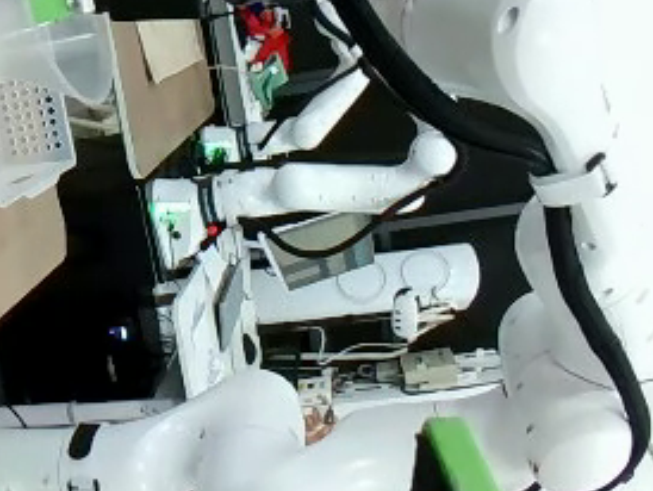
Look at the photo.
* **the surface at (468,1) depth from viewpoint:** 1.6 feet.
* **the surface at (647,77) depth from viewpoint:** 15.0 feet.
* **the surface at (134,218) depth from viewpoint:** 6.2 feet.
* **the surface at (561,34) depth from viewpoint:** 1.5 feet.
